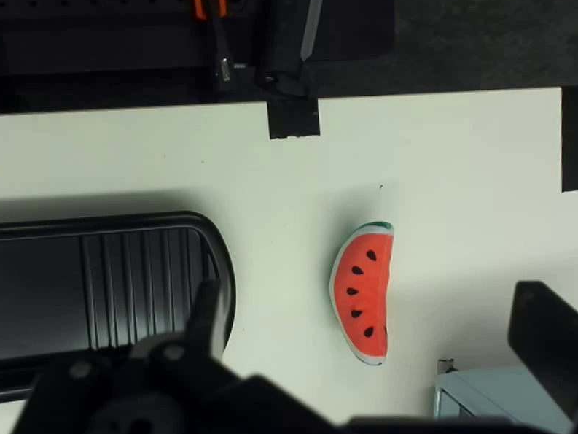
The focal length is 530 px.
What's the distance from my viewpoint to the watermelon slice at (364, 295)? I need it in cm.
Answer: 50.1 cm
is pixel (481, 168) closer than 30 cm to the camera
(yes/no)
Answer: no
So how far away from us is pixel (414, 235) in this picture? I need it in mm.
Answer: 559 mm
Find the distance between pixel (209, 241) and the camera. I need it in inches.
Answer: 18.3 in
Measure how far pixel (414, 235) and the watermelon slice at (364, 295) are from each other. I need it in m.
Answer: 0.099 m
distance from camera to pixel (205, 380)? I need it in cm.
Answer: 10.2 cm
